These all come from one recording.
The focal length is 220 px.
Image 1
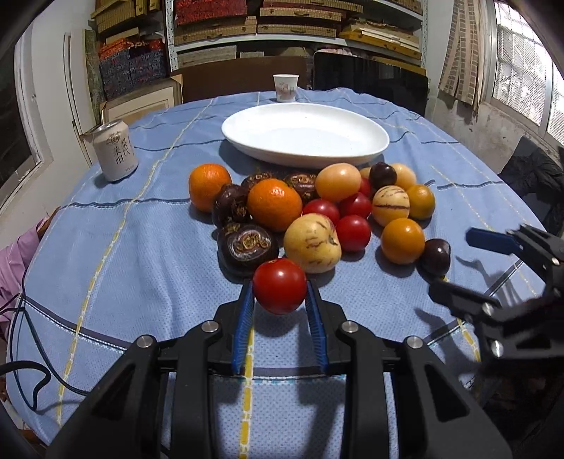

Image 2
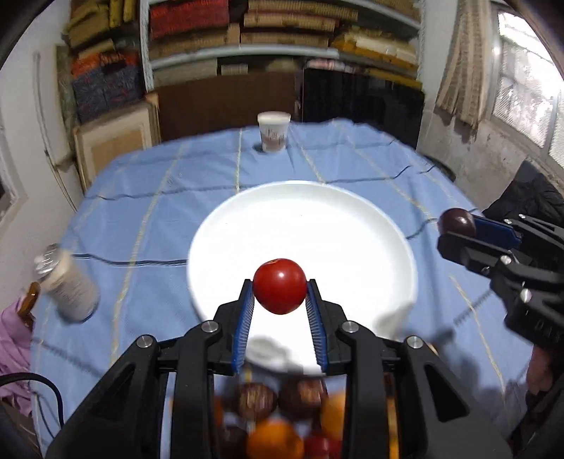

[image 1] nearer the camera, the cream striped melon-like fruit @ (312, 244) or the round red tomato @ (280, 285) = round red tomato
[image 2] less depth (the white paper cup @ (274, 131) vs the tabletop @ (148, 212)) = tabletop
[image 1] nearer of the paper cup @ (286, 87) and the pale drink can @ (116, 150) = pale drink can
